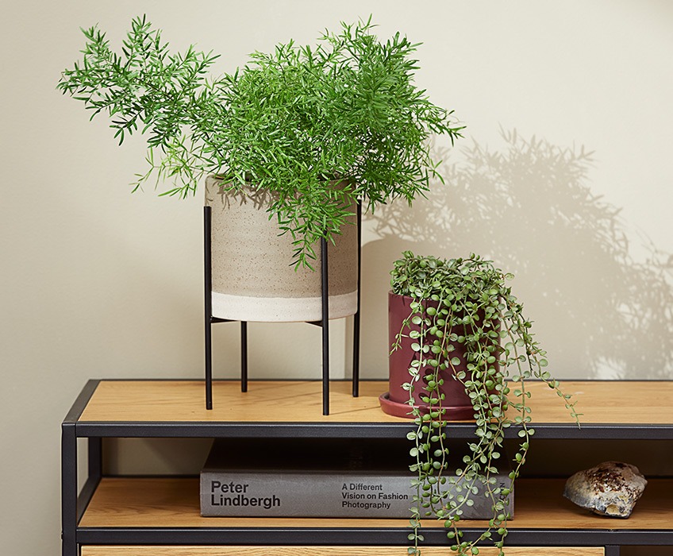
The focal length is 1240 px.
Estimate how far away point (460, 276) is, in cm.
140.5
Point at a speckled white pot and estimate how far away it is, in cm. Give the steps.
Pixel: (271, 264)
Edges: (210, 227), (353, 313)
Size in the image = √((353 - 210)² + (313 - 227)²) = 167 px
Real size ≈ 19.2 cm
Distance from the camera = focal length · real size / size in the image = 1240 · 19.2 / 167 = 142.6 cm
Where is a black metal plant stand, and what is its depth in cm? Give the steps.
Pixel: (319, 323)
Edges: (205, 303), (359, 334)
Size in the image = √((359 - 205)² + (334 - 303)²) = 157 px
Real size ≈ 18.3 cm
Distance from the camera = focal length · real size / size in the image = 1240 · 18.3 / 157 = 144.5 cm
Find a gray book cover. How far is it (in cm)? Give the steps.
Pixel: (315, 479)
Edges: (201, 474), (513, 500)
Size in the image = √((513 - 201)² + (500 - 474)²) = 313 px
Real size ≈ 36.5 cm
Distance from the camera = focal length · real size / size in the image = 1240 · 36.5 / 313 = 144.6 cm
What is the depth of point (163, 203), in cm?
165.3
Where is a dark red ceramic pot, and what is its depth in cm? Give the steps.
Pixel: (402, 376)
Edges: (388, 293), (448, 420)
Size in the image = √((448 - 388)² + (420 - 293)²) = 140 px
Real size ≈ 16.2 cm
Distance from the camera = focal length · real size / size in the image = 1240 · 16.2 / 140 = 143.5 cm
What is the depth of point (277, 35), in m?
1.633
